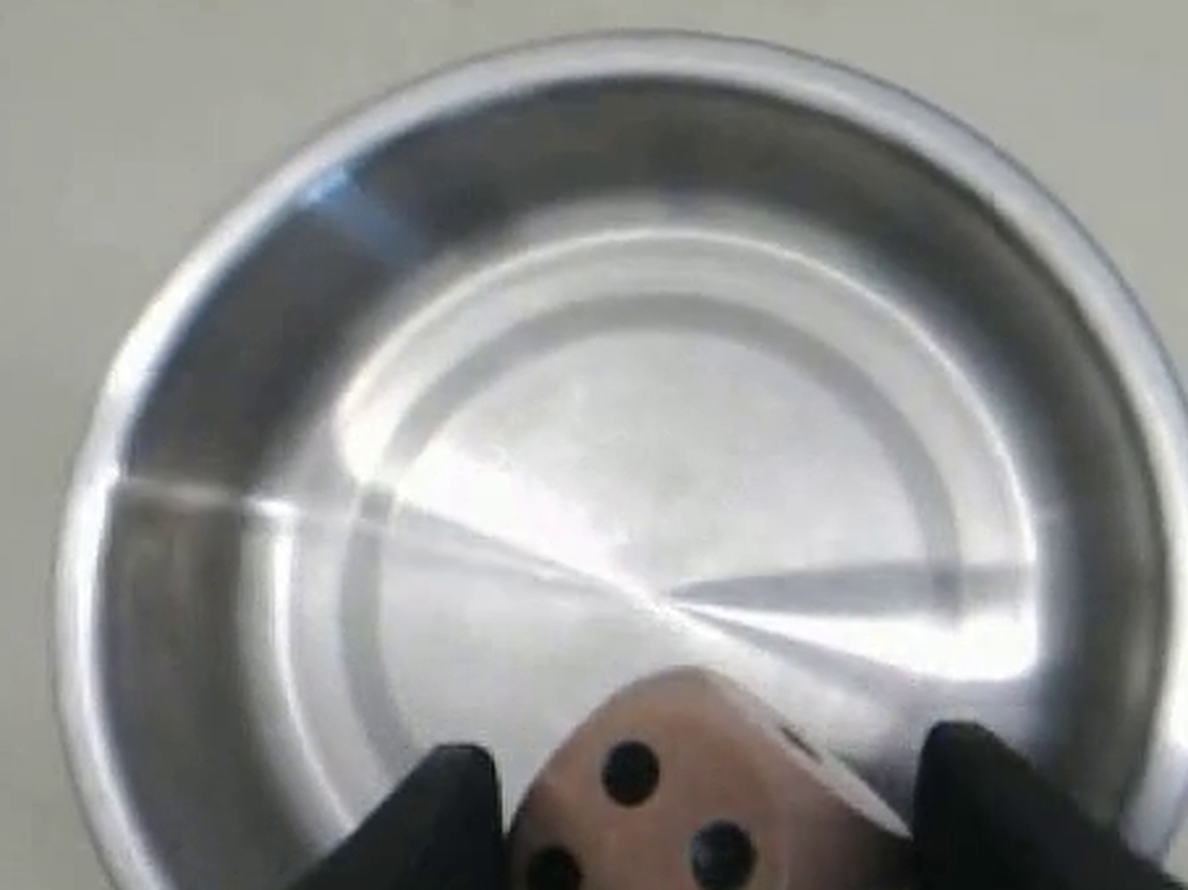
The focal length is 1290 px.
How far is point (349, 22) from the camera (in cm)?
25.3
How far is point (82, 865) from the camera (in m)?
0.249
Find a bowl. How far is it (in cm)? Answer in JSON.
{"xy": [634, 71], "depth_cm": 20.3}
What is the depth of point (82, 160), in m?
0.257
